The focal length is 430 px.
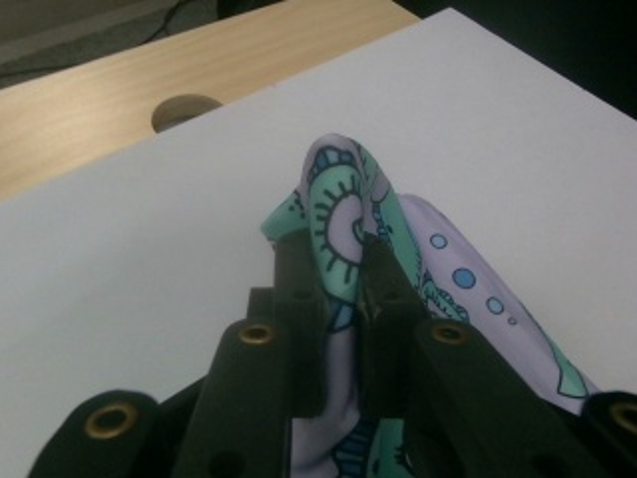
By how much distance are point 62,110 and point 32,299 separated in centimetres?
14.0

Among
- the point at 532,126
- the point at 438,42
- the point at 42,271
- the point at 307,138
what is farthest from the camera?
the point at 438,42

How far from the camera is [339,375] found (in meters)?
0.088

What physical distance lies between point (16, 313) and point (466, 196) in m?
0.220

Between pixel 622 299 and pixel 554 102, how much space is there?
15.4cm

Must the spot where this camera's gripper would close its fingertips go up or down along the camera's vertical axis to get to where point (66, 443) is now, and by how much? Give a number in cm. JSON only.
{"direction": "down", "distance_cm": 1.8}

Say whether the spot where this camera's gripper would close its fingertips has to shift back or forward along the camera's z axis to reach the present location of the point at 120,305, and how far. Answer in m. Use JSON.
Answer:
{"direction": "forward", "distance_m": 0.052}

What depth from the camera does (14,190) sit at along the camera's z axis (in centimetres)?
21.0

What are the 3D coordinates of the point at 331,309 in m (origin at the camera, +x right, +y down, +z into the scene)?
(0.003, 0.015, 0.090)

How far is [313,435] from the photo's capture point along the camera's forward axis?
3.47 inches

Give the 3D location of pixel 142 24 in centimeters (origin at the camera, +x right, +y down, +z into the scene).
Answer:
(-58.0, -70.4, 137.4)

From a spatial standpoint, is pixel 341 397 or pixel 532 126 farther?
pixel 532 126

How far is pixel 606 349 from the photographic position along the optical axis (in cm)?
20.4

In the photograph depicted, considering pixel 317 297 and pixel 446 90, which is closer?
pixel 317 297

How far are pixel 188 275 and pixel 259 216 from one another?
0.151 ft

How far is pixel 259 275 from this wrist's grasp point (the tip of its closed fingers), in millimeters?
78

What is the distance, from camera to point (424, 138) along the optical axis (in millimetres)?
263

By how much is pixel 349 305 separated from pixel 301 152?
158 mm

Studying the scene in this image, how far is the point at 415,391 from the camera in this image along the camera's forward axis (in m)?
0.075

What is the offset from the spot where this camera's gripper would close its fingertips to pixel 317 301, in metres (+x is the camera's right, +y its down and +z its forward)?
(-0.001, 0.004, -0.034)

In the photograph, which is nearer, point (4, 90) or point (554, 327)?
point (554, 327)

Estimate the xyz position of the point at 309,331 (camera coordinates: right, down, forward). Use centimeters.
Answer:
(-0.2, 1.7, 8.0)

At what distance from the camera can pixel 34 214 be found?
0.589ft

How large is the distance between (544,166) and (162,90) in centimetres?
24.3

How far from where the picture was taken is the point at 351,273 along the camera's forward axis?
0.307ft

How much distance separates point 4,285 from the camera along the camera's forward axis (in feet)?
0.523

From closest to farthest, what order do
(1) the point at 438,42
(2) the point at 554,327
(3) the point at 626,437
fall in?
(3) the point at 626,437, (2) the point at 554,327, (1) the point at 438,42
